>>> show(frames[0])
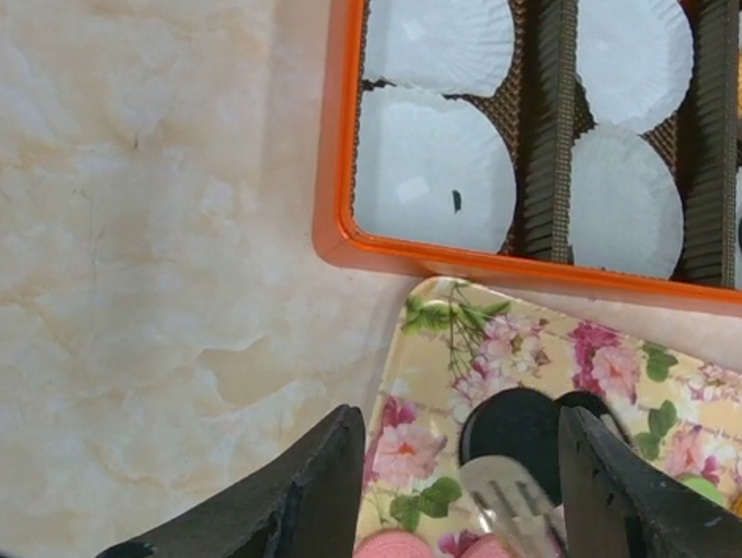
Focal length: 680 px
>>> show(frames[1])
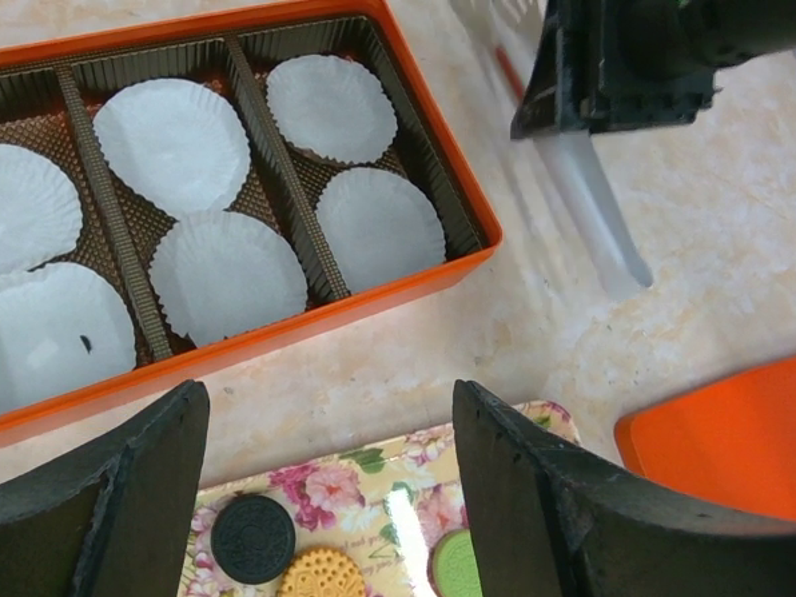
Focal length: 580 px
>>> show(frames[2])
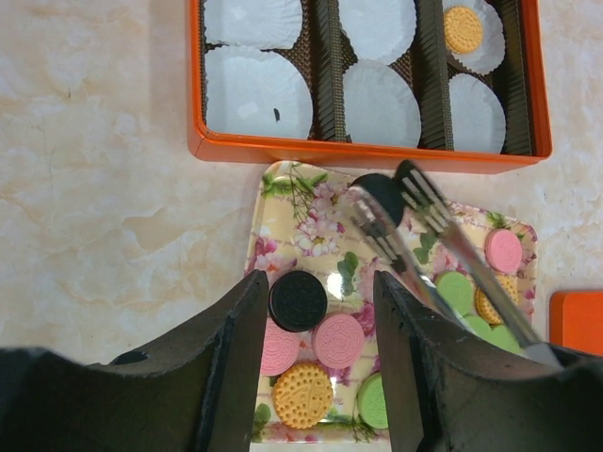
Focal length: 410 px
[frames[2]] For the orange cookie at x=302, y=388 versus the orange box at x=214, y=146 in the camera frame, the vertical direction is down.
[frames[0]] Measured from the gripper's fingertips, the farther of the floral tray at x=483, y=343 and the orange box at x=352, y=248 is the floral tray.
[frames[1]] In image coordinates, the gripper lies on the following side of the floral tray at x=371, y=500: left.
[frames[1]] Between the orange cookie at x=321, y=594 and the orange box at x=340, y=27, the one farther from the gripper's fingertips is the orange box.
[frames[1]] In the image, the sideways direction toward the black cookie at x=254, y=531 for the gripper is left.
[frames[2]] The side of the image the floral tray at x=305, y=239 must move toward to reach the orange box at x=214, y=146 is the left.
